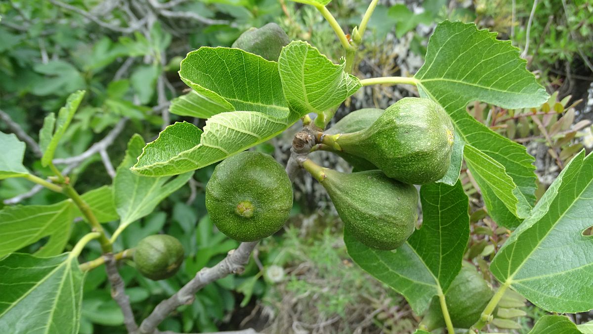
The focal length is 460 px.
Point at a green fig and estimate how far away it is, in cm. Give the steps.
Location: (404, 141)
Opposite edges: (323, 142), (453, 140)
Size in pixels = sqrt((453 - 323)^2 + (142 - 140)^2) = 130 px
Actual size ≈ 4.9 cm
Depth = focal length * actual size / size in pixels = 460 * 4.9 / 130 = 17.3 cm
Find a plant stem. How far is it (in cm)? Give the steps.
Location: (88, 216)
Opposite edges: (66, 183), (110, 250)
Size in pixels = sqrt((110 - 66)^2 + (250 - 183)^2) = 80 px
Actual size ≈ 5.0 cm
Depth = focal length * actual size / size in pixels = 460 * 5.0 / 80 = 28.8 cm
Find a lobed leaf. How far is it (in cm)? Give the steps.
Location: (492, 83)
Opposite edges: (455, 23), (519, 222)
Size in pixels = sqrt((519 - 455)^2 + (222 - 23)^2) = 209 px
Actual size ≈ 10.0 cm
Depth = focal length * actual size / size in pixels = 460 * 10.0 / 209 = 22.0 cm
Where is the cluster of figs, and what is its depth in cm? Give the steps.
Location: (353, 193)
Opposite edges: (209, 213), (451, 147)
Size in pixels = sqrt((451 - 209)^2 + (213 - 147)^2) = 251 px
Actual size ≈ 9.9 cm
Depth = focal length * actual size / size in pixels = 460 * 9.9 / 251 = 18.1 cm
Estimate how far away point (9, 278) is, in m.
0.249
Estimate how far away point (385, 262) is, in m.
0.246
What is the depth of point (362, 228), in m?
0.193
